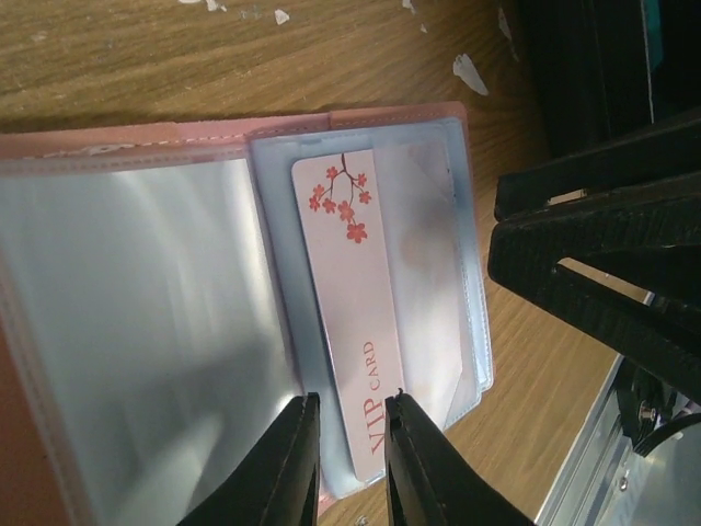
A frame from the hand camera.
the blossom-printed card tip-to-tip length = 9 centimetres
camera range to the blossom-printed card = 11 centimetres
